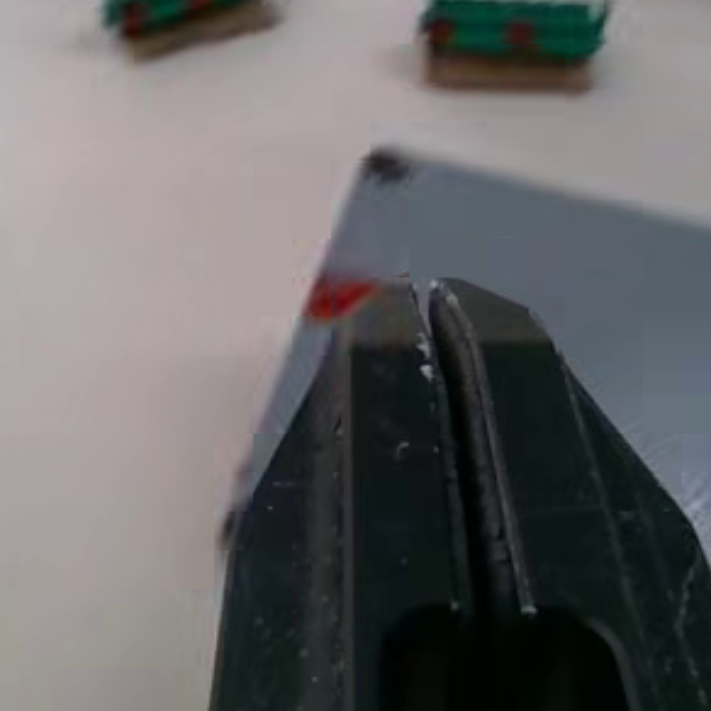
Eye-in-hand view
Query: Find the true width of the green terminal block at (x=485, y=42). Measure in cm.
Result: 2.1 centimetres
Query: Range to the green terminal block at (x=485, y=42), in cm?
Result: 23.7 centimetres
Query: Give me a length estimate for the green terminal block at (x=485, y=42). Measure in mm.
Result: 44 millimetres
